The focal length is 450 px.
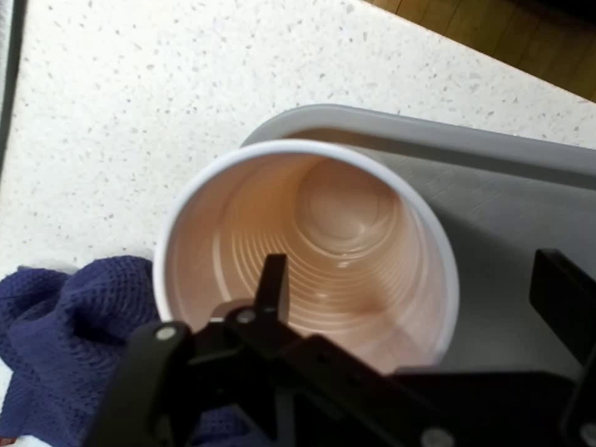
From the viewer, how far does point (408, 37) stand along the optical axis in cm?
22.0

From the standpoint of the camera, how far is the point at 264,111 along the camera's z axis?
0.245 meters

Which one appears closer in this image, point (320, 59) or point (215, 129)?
point (320, 59)

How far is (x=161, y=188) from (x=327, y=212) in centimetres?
10.3

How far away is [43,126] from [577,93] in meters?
1.047

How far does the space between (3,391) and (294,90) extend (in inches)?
12.00

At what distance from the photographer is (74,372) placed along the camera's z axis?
22.0cm

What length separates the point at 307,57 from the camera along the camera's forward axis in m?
0.233

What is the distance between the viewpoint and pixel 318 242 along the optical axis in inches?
9.30

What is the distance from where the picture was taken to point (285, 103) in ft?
0.793

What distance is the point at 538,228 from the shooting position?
0.229 meters

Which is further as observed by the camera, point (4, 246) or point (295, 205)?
point (4, 246)

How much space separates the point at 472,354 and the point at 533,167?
11.2 centimetres

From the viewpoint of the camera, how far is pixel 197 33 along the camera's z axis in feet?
0.791

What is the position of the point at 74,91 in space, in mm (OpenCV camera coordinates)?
(-127, -75, 265)

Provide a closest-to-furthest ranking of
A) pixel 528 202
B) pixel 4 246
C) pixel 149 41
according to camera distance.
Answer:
1. pixel 528 202
2. pixel 149 41
3. pixel 4 246

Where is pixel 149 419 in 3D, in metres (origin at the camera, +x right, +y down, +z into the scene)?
(-0.026, 0.035, 0.082)

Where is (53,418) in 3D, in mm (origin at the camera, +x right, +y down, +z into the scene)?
(-174, 139, 337)

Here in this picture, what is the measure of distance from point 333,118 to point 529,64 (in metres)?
0.934

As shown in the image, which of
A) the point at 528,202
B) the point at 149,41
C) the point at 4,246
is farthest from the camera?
the point at 4,246

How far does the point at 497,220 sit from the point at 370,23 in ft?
0.395

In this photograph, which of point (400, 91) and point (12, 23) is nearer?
point (400, 91)

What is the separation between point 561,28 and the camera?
92.7cm
